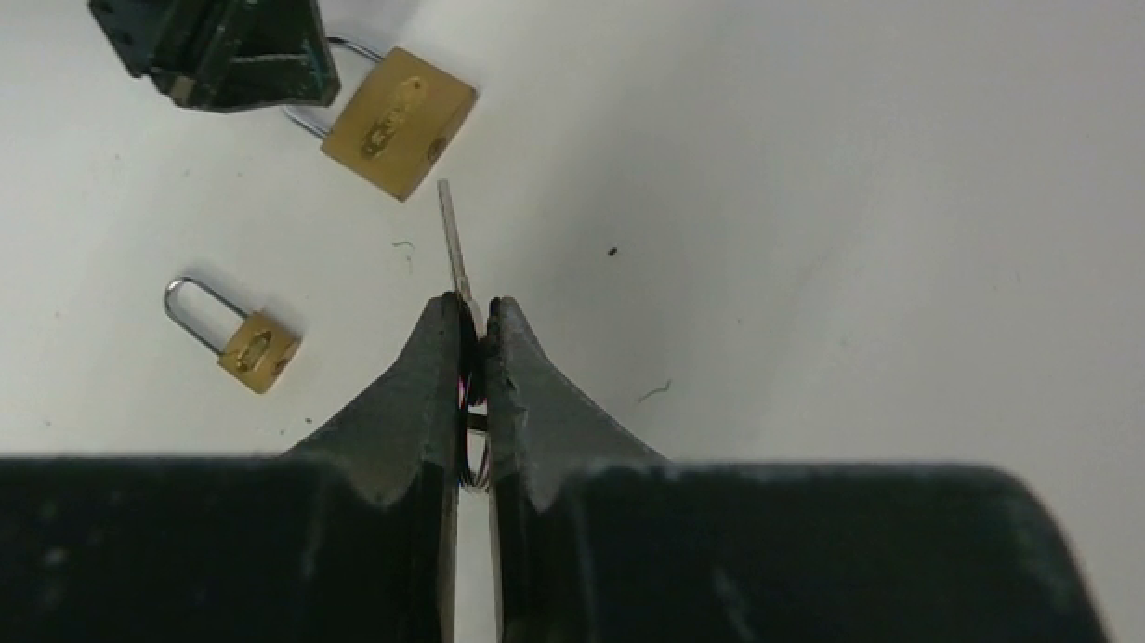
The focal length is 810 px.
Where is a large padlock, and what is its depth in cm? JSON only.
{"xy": [398, 125], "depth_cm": 39.3}
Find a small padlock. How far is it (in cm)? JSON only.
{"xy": [240, 341], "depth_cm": 37.4}
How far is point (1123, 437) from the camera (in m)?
0.320
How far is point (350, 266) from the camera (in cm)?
39.1
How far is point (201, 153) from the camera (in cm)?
42.3
